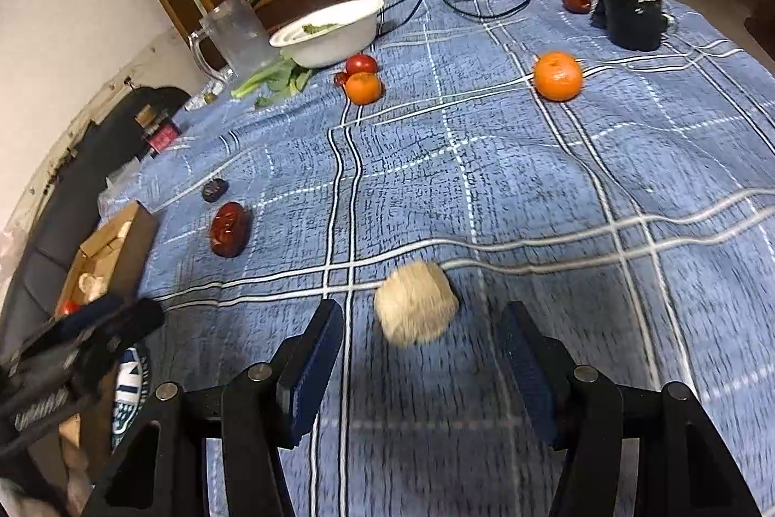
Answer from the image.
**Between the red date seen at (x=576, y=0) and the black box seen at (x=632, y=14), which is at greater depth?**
Comparing how far the red date seen at (x=576, y=0) and the black box seen at (x=632, y=14) are from the camera, the farther is the red date.

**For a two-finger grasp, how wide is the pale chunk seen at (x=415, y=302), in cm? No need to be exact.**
Edge to edge, the pale chunk seen at (x=415, y=302) spans 3cm.

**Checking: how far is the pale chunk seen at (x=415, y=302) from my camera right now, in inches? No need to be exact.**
From the lens, the pale chunk seen at (x=415, y=302) is about 5in away.

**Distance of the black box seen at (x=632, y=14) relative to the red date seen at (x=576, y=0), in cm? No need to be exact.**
The vector from the red date seen at (x=576, y=0) to the black box seen at (x=632, y=14) has a length of 11cm.

